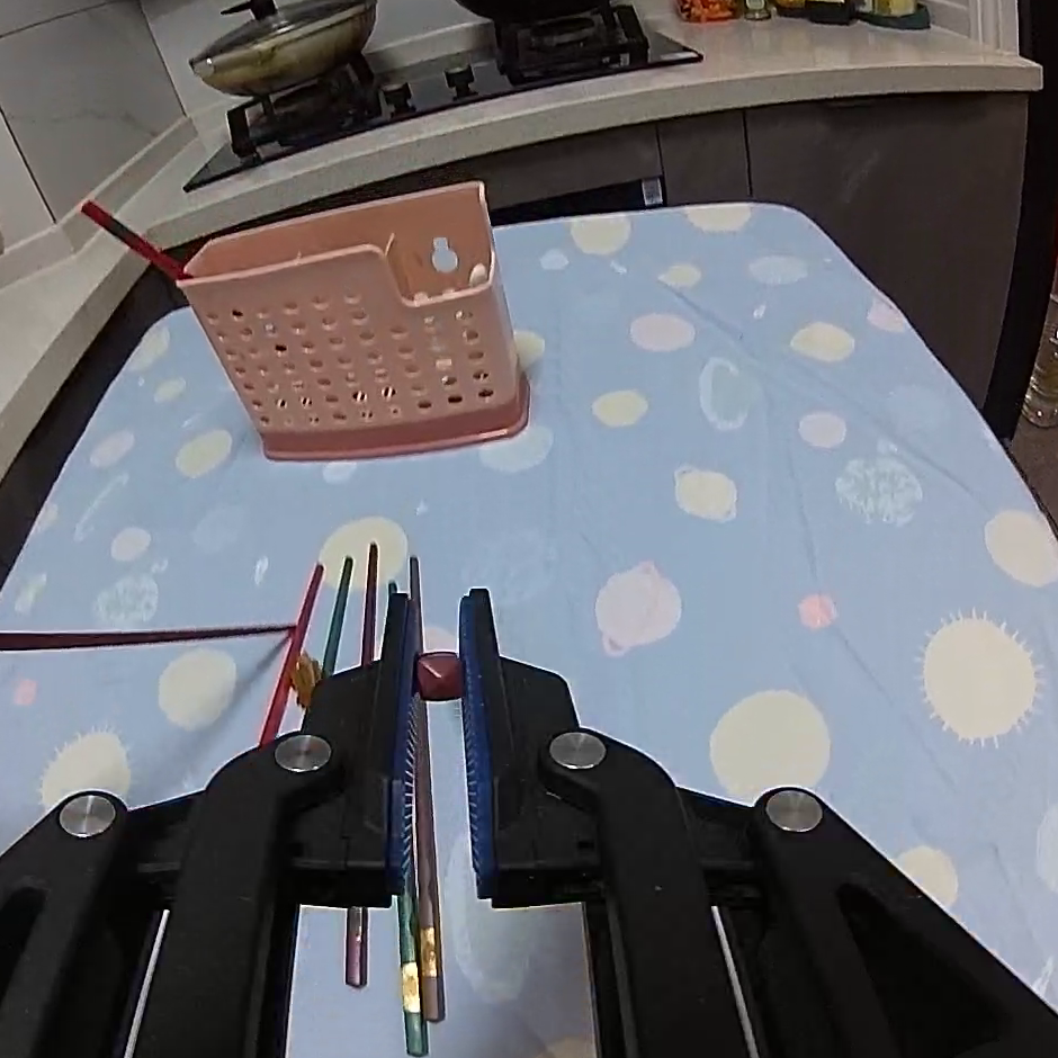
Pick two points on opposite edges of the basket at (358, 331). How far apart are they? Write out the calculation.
True span ≈ 15.9 cm
Opposite edges: (326, 214), (380, 456)
Apparent span = √((380 - 326)² + (456 - 214)²) = 248 px
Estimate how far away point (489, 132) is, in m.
0.780
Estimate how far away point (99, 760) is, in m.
0.321
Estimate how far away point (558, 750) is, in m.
0.073
